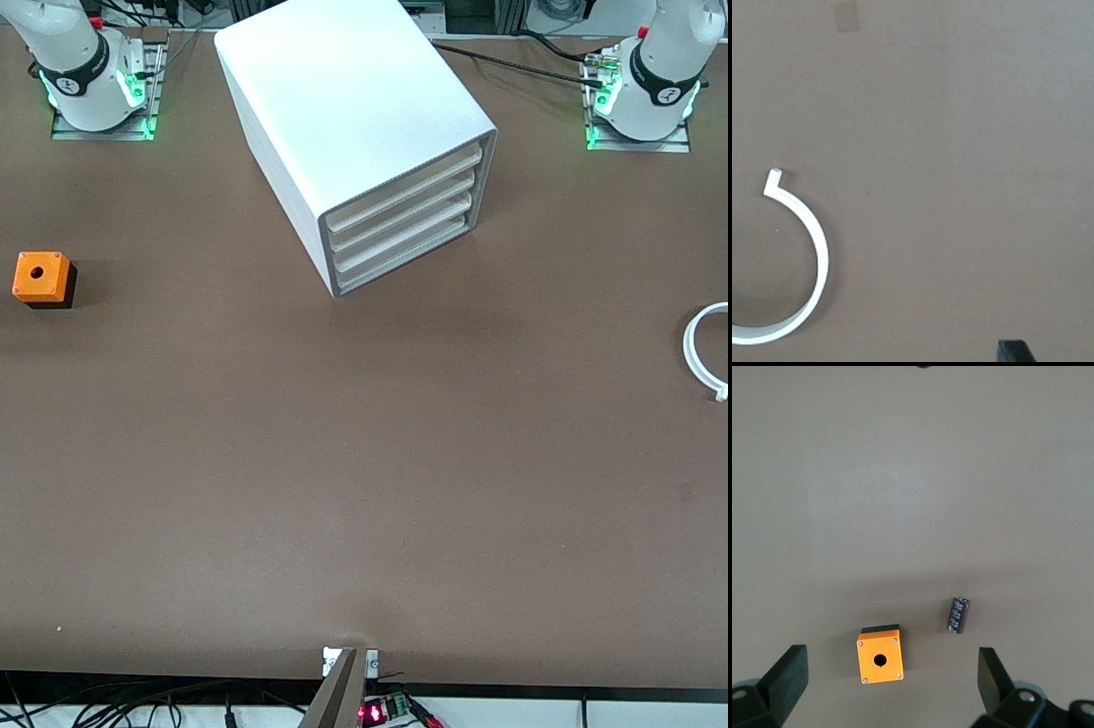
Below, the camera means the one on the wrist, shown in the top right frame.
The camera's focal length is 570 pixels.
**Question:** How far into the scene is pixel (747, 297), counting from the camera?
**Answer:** I'd estimate 0.570 metres.

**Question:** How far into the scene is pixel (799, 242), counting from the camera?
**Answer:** I'd estimate 0.564 metres.

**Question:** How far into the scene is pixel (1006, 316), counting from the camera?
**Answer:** I'd estimate 0.586 metres.

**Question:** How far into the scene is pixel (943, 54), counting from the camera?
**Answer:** I'd estimate 0.543 metres.

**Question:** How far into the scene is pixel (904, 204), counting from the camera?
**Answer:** I'd estimate 0.564 metres.

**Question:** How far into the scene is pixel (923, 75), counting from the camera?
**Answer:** I'd estimate 0.545 metres.

